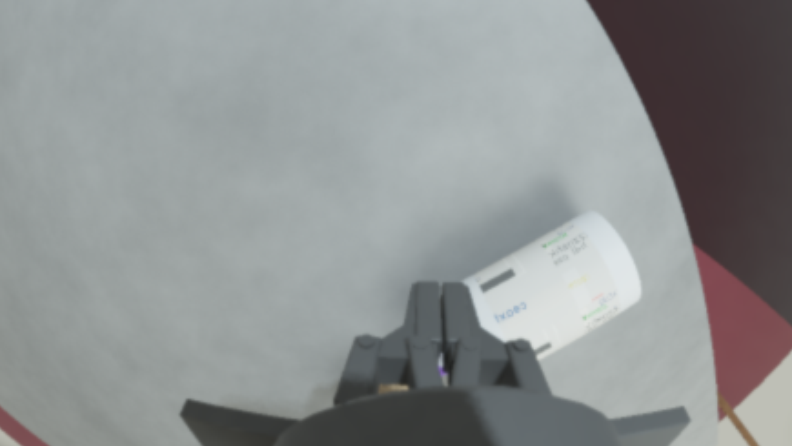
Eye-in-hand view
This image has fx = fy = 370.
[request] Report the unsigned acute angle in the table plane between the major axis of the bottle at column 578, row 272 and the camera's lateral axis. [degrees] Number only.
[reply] 30
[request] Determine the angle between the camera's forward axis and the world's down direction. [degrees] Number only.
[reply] 25
